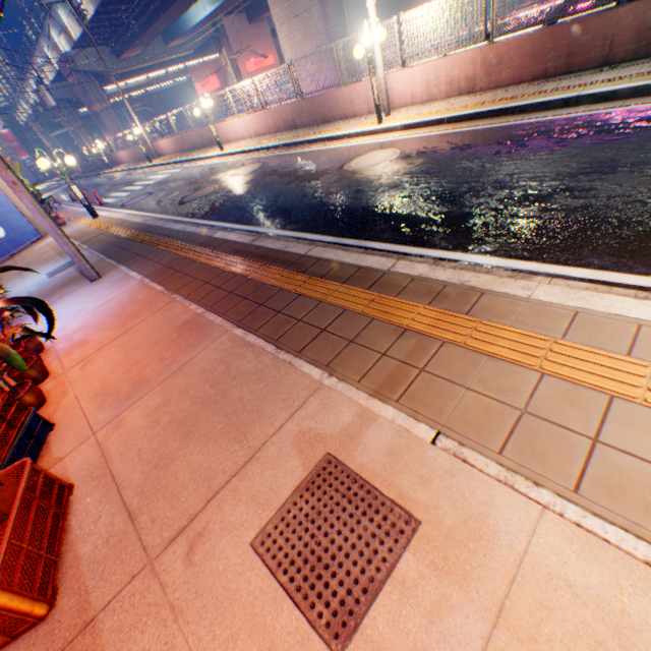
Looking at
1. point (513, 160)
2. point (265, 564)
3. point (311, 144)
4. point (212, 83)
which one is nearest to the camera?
point (265, 564)

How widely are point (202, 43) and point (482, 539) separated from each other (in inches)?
1975

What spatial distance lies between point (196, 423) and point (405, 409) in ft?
5.41

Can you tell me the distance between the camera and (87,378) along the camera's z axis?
3625 mm

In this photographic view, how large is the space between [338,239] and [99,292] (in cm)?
429

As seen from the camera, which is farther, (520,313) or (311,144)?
(311,144)

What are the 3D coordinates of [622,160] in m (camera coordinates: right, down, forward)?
(3.95, -2.20, 4.34)

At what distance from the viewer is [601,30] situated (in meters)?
6.93

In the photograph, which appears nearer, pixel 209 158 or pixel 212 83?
pixel 209 158

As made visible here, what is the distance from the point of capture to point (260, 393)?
2676 millimetres

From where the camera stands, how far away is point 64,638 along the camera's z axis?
5.63 ft

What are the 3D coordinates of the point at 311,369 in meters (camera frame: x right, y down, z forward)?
(-0.11, 0.37, 2.71)

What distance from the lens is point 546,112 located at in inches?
267

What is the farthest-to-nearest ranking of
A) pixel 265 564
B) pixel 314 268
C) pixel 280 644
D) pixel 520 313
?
1. pixel 314 268
2. pixel 520 313
3. pixel 265 564
4. pixel 280 644

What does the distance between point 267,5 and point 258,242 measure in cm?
4624

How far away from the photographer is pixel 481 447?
6.04 ft

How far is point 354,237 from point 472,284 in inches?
92.7

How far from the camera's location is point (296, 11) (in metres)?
12.8

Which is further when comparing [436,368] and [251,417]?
[251,417]

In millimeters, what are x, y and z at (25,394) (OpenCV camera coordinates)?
(-3020, 692, 3281)

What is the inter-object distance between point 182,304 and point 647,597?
4.63 metres

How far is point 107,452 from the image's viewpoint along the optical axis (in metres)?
2.67

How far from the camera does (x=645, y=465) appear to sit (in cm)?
156
